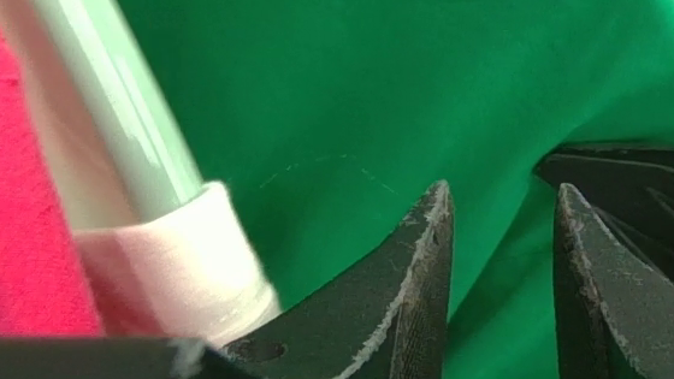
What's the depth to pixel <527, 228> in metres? 0.269 meters.
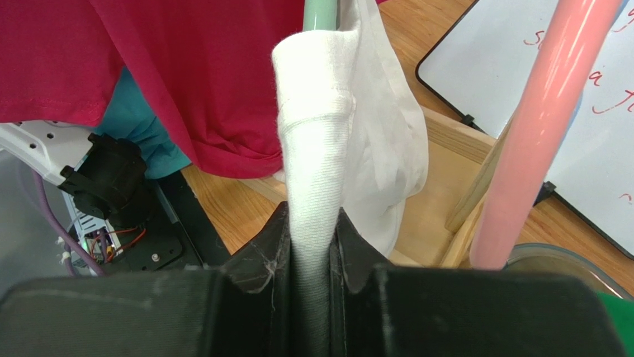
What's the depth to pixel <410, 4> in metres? 0.761 meters.
